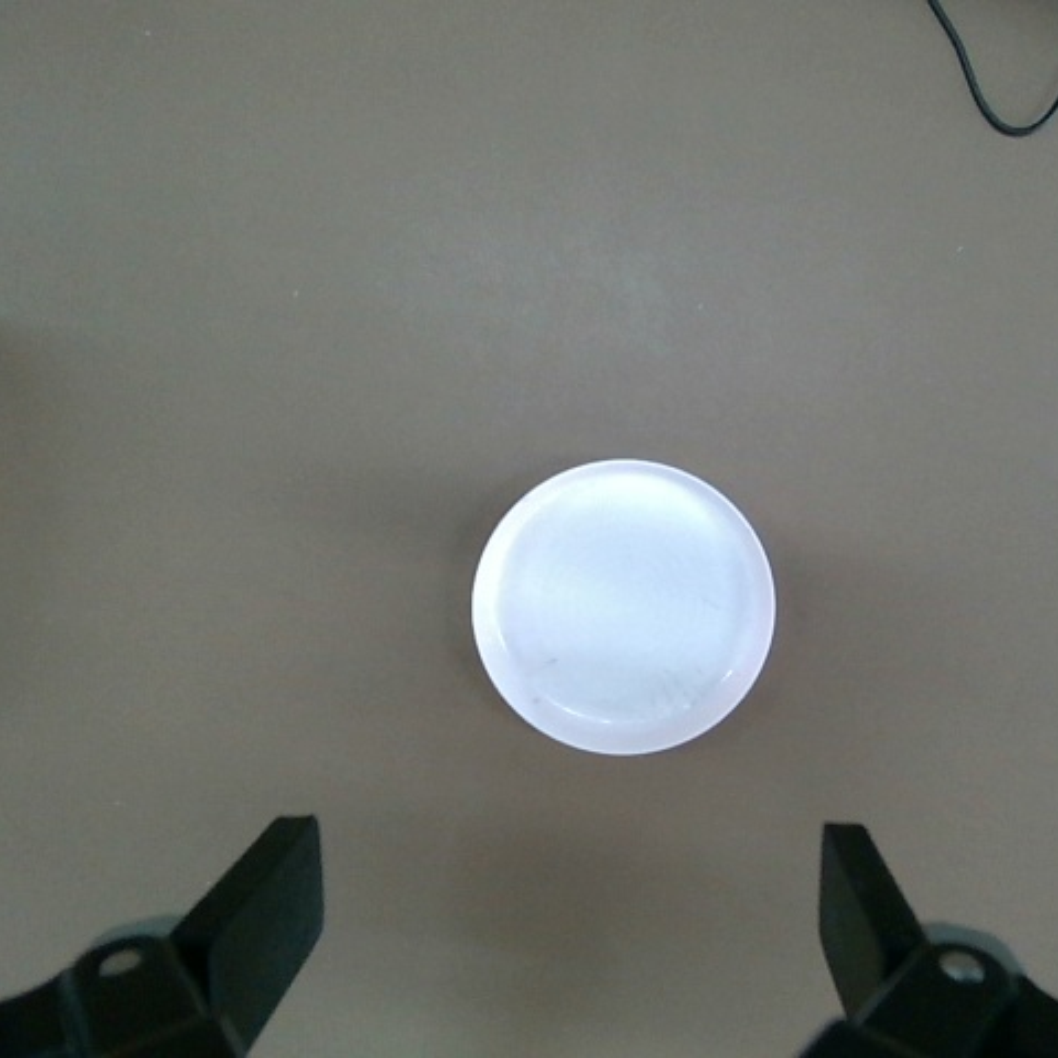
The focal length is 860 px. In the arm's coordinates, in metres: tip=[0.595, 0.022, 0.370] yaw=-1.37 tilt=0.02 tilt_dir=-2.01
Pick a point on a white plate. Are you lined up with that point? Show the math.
White plate: pixel (622, 583)
Where the gripper would land: (602, 552)
Error right in the picture ≈ 0.012 m
Error up in the picture ≈ -0.020 m
Picture right, in the arm's axes = (cos(yaw), sin(yaw)) = (cos(-1.37), sin(-1.37)) = (0.199, -0.980)
Picture up, in the arm's axes = (-sin(yaw), cos(yaw)) = (0.980, 0.199)
Move = error right * picture right + error up * picture up = 0.012 * (0.199, -0.980) + (-0.020) * (0.980, 0.199) = (-0.017, -0.016) m
Target = tip + move = (0.595, 0.022) + (-0.017, -0.016) = (0.578, 0.006) m
Length of the move = sqrt((-0.017)^2 + (-0.016)^2) = 0.023 m
Lined up (within 0.02 m)? 0.023 >= 0.02, so no
